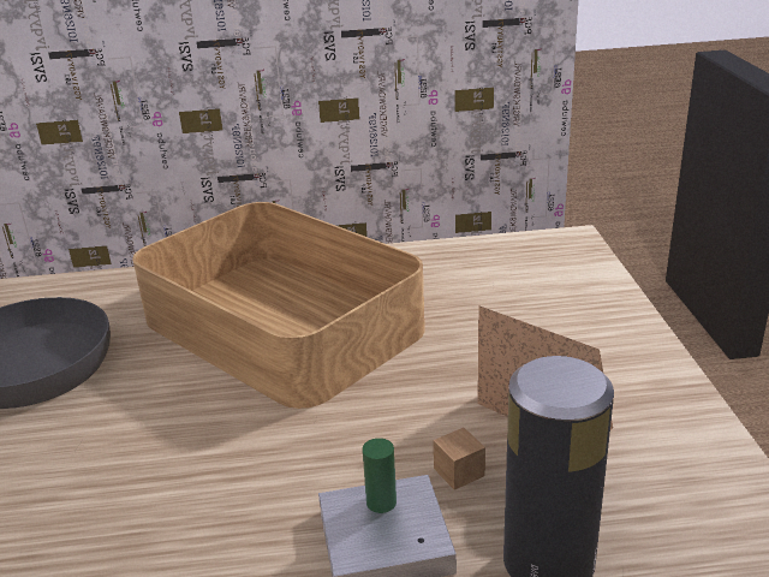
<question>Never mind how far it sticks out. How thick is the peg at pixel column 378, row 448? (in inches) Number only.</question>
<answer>0.7</answer>
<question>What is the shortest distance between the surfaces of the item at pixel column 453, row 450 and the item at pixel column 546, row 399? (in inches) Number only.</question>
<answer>2.2</answer>
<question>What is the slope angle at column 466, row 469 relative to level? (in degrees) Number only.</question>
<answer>90</answer>
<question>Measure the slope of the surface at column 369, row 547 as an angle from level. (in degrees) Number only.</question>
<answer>0</answer>
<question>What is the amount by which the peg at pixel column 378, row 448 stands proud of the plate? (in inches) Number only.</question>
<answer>1.7</answer>
